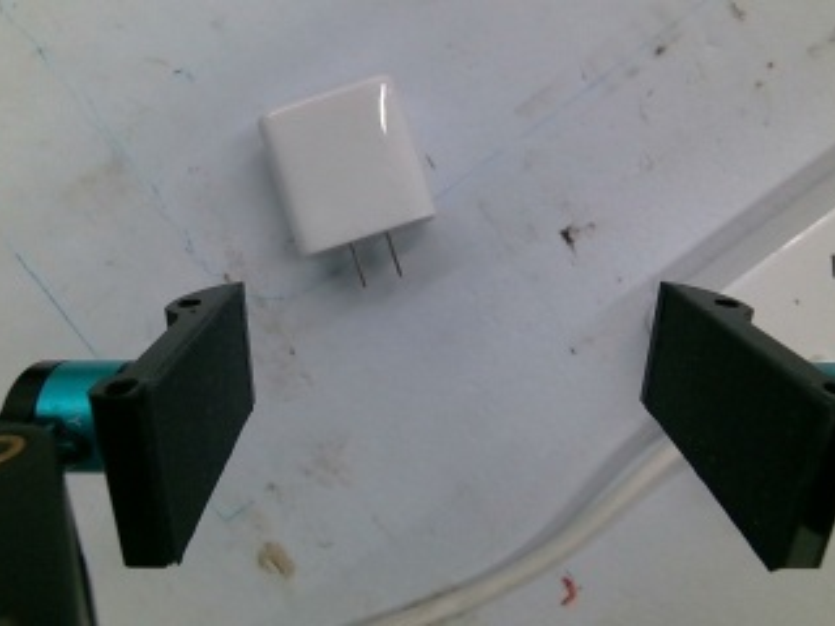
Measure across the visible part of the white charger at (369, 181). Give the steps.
Real span ≈ 4.6 cm
Edges: (285, 208), (422, 165)
Span in pixels = √((422 − 285)² + (208 − 165)²) = 144 px
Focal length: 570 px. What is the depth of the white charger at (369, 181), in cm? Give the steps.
Depth = focal length × real span ÷ span in pixels = 570 × 4.6 ÷ 144 = 18.2 cm
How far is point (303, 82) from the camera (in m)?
0.20
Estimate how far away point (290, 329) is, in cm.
20.7
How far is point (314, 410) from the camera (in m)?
0.21
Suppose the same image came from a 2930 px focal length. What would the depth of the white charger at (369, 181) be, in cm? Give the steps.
Depth = focal length × real span ÷ span in pixels = 2930 × 4.6 ÷ 144 = 93.6 cm
